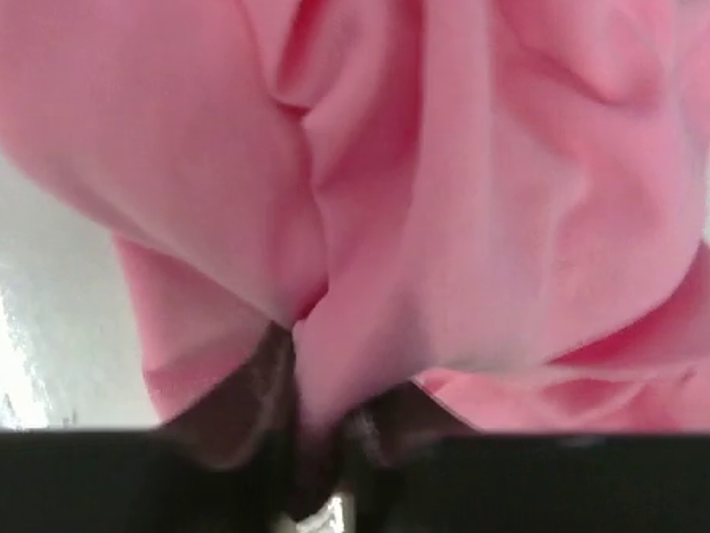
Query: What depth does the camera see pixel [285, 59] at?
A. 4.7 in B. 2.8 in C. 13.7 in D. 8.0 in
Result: A. 4.7 in
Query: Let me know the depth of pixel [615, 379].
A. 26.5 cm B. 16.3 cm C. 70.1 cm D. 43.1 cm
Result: B. 16.3 cm
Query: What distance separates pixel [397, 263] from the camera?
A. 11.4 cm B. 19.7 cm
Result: A. 11.4 cm
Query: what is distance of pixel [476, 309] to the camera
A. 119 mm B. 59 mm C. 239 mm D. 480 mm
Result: A. 119 mm
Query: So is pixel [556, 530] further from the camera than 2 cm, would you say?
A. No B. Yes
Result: B. Yes
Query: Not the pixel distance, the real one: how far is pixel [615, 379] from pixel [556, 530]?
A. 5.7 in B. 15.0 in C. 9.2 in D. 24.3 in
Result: A. 5.7 in
